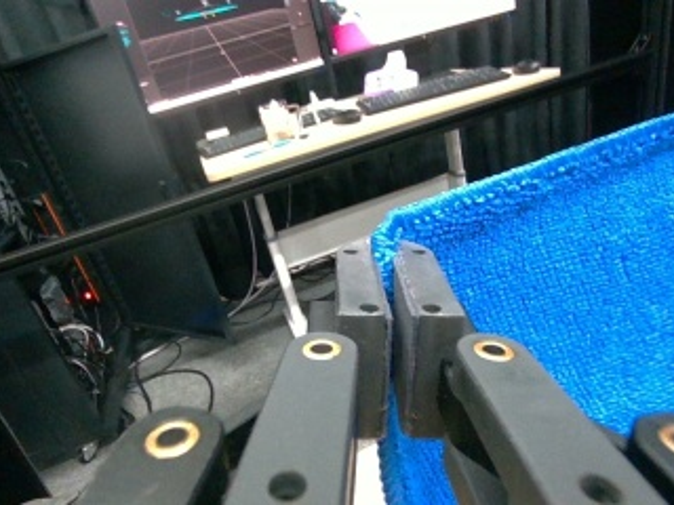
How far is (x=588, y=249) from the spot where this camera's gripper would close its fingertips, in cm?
9.1

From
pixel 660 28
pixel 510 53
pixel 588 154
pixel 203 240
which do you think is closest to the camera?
pixel 588 154

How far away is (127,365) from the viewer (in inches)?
64.50

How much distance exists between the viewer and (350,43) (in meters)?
1.462

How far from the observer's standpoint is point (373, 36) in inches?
57.81

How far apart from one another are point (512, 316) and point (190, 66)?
1366 mm

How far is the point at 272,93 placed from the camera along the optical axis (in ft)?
5.670

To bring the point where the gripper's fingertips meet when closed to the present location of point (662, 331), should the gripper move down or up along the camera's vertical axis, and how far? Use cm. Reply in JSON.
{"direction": "down", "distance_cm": 2.1}

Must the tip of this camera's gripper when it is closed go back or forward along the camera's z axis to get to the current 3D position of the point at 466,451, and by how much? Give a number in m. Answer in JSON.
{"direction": "back", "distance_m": 0.044}

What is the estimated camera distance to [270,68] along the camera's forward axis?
1405 mm

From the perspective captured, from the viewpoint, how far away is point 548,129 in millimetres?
2280

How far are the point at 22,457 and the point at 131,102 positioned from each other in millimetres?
950

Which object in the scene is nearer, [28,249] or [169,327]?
[28,249]

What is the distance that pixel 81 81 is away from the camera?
51.01 inches

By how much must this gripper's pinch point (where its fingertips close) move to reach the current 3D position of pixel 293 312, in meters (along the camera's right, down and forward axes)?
(-0.165, 0.210, 1.544)

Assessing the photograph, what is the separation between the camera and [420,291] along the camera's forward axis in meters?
0.084

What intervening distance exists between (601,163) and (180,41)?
1.351 metres

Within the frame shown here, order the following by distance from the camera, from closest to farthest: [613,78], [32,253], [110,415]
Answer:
[32,253], [613,78], [110,415]

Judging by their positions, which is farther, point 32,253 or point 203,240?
point 203,240

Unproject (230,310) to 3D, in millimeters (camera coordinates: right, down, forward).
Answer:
(-450, 246, 1935)

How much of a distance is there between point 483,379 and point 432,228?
0.233 ft

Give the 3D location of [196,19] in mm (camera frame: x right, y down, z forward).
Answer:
(-393, -653, 1276)

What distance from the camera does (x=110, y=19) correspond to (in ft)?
3.882

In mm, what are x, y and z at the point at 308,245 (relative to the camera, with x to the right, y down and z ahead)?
(-101, -26, 1637)

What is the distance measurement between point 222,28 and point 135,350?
49.81 inches

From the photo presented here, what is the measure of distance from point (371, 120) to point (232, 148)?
375mm

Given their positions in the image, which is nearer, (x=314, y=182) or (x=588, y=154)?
(x=588, y=154)
